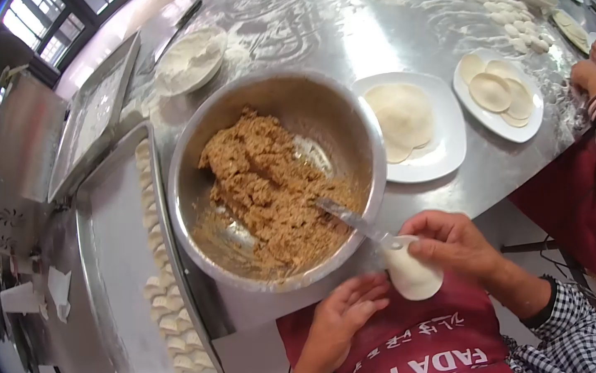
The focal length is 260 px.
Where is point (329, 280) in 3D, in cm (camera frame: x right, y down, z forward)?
(4.1, 12.9, 33.3)

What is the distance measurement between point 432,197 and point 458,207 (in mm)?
45

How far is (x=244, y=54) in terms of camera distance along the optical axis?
44.7 centimetres

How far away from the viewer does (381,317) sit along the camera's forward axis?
324mm

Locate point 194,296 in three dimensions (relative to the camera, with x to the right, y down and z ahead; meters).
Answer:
(-0.179, 0.177, 0.368)

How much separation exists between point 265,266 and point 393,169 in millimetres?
211

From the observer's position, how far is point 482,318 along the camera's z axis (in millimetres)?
281

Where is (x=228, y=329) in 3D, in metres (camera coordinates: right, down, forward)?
(-0.123, 0.229, 0.360)

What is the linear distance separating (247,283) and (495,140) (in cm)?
40.7

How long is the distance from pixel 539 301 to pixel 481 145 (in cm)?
24.4

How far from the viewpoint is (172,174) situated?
1.072 ft

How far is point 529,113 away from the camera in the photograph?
0.281 m

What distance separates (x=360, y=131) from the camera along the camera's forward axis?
29.3 cm

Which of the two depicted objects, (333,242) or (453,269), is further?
(333,242)

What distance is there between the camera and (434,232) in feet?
0.796

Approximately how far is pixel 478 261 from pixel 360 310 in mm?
130

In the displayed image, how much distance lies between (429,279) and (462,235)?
0.058 meters

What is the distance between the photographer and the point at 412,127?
32.2 centimetres

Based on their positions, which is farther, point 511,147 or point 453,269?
point 511,147

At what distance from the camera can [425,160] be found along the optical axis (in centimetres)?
32.1
